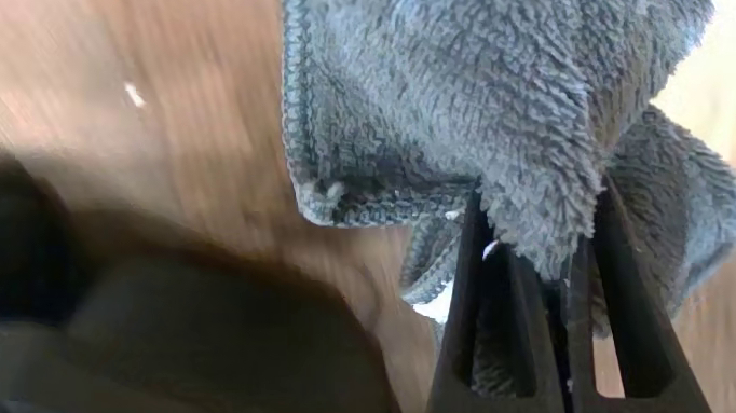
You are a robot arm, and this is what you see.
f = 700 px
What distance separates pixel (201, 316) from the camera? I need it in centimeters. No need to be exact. 49 cm
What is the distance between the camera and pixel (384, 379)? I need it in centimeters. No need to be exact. 59 cm
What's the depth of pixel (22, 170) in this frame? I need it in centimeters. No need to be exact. 52 cm
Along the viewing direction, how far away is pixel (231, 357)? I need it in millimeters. 469 mm
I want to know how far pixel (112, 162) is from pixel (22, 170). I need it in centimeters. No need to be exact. 6 cm
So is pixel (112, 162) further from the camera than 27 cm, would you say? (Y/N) Y
